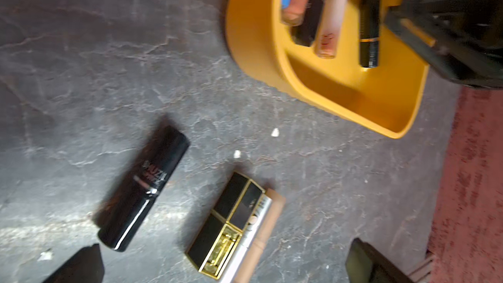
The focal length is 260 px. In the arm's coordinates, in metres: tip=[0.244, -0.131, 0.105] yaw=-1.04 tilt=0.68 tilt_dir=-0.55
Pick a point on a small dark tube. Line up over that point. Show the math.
Small dark tube: pixel (136, 194)
Spot straight below the gripper: (146, 176)
Error right in the picture ≈ -0.007 m
Error up in the picture ≈ -0.010 m
Picture right, in the arm's axes = (cos(yaw), sin(yaw)) = (cos(-1.04), sin(-1.04)) = (0.506, -0.862)
Picture up, in the arm's axes = (-sin(yaw), cos(yaw)) = (0.862, 0.506)
Move = error right · picture right + error up · picture up = -0.007 · (0.506, -0.862) + (-0.010) · (0.862, 0.506) = (-0.012, 0.001) m
New position = tip + move = (0.244, -0.131) + (-0.012, 0.001) = (0.232, -0.130) m
Length of the move = √((-0.012)² + 0.001²) = 0.012 m
Lined up before moving (within 0.02 m)? 0.012 < 0.02, so yes
